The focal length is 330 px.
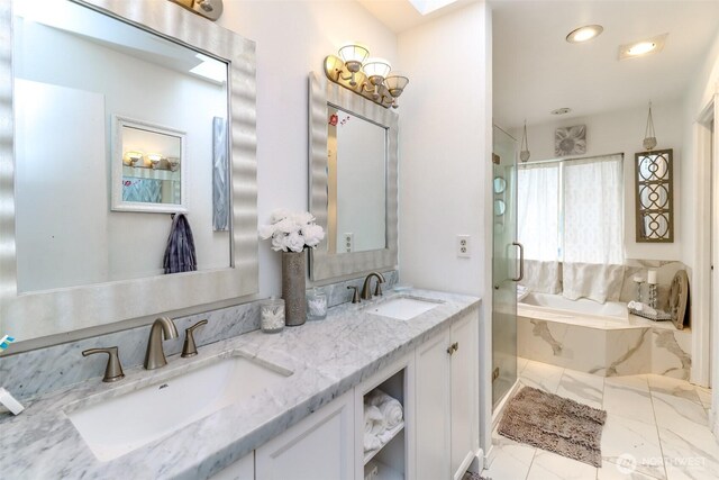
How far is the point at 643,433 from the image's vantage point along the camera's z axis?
6.70 ft

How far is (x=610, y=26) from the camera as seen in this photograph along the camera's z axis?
1976mm

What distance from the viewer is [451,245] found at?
1.87 metres

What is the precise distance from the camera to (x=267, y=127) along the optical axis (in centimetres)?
133

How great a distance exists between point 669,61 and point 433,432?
306 cm

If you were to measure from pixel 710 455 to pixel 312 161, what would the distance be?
268 cm

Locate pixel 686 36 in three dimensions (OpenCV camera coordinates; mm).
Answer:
(2072, -1286, 2088)

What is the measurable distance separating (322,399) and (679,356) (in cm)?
337

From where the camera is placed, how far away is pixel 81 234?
0.88 metres

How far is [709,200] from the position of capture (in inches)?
96.8

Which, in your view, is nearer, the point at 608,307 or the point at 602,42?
the point at 602,42

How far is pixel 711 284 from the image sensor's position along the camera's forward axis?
2.43m

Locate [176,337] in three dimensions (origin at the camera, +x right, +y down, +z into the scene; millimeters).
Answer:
(-534, 286, 966)

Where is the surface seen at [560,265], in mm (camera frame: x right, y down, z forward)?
(2338, 301, 3848)

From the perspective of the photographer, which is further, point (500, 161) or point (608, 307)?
point (608, 307)

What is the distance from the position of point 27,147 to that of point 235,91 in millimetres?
615

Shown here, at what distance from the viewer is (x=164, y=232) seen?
1.04 m

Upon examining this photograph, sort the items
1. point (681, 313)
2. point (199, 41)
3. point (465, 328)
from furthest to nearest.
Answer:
1. point (681, 313)
2. point (465, 328)
3. point (199, 41)

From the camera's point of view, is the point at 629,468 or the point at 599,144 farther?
the point at 599,144

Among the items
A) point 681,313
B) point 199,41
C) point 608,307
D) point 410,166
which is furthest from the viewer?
point 608,307

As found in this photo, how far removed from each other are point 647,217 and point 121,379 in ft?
14.2

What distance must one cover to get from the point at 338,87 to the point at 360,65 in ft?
0.47

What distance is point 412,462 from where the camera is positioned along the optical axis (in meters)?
1.20
